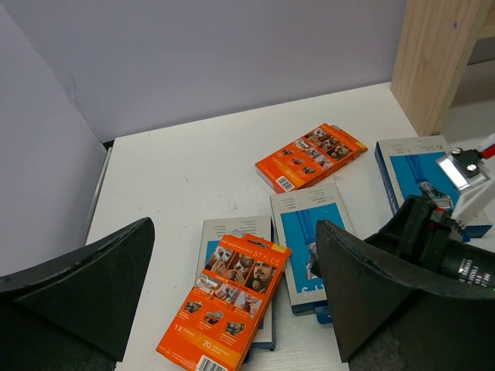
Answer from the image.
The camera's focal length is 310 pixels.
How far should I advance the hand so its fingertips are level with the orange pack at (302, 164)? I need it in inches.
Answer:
12 in
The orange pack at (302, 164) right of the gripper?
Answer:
Yep
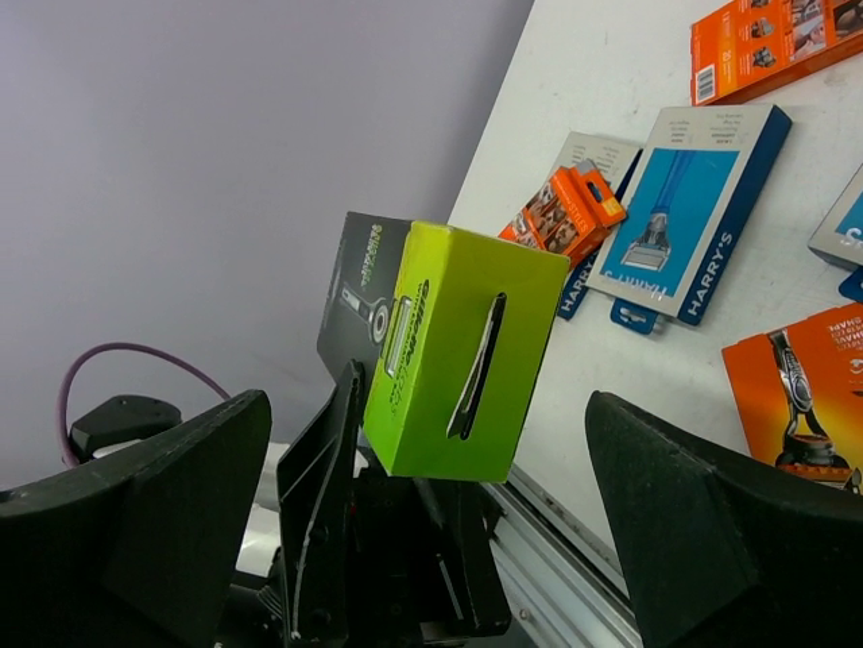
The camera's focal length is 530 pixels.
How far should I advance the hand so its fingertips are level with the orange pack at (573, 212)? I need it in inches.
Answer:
14 in
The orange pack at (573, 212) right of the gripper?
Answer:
Yep
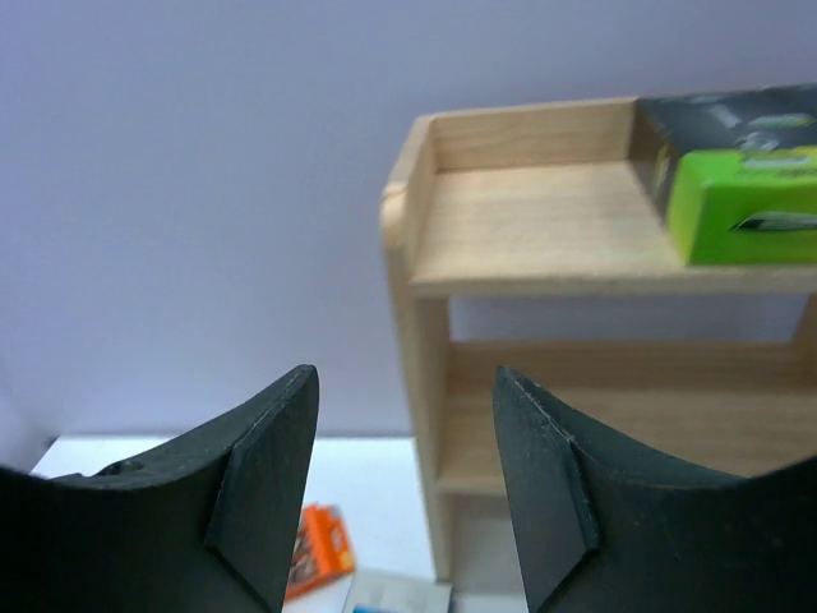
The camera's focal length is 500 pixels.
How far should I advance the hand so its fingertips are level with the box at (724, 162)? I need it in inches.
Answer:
7 in
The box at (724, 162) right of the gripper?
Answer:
Yep
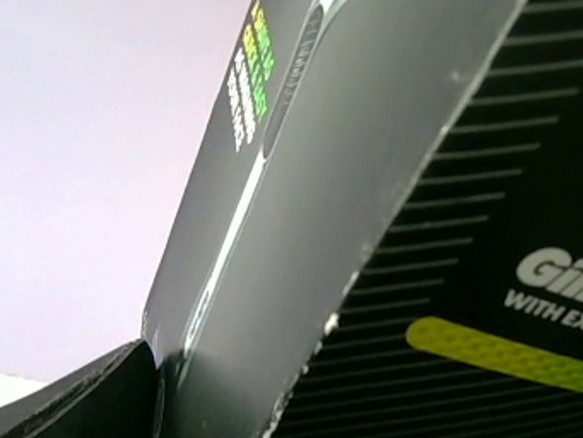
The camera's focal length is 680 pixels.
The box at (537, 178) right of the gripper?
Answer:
Yep
